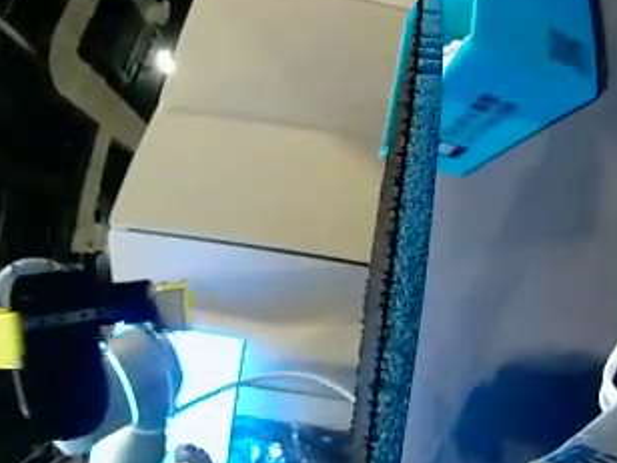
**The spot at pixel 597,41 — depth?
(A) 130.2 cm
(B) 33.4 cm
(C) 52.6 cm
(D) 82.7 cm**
(B)

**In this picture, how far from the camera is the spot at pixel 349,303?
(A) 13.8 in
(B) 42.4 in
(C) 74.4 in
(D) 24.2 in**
(C)

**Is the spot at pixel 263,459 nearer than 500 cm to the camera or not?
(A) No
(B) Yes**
(B)

